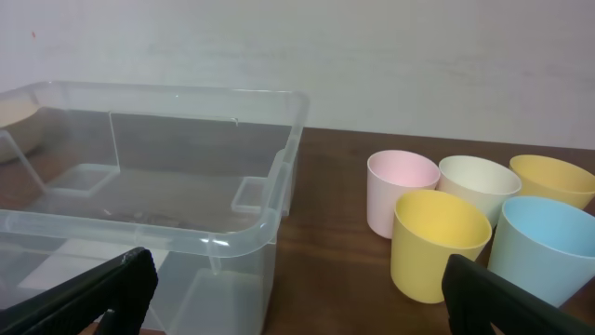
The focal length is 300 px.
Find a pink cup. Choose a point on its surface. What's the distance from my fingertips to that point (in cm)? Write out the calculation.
Where the fingertips would meet: pixel (294, 277), depth ≈ 9.5 cm
Pink cup: pixel (403, 172), depth ≈ 35.2 cm
Forward = object depth − fingertip depth = 35.2 − 9.5 = 25.7 cm
Right of the fingertips ≈ 12.8 cm
Down from the fingertips ≈ -2.7 cm
Total distance = √(forward² + right² + down²) = √(25.7² + 12.8² + (-2.7)²) = 28.8 cm
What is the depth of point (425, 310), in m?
0.268
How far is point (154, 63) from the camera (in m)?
0.596
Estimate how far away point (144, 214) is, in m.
0.371
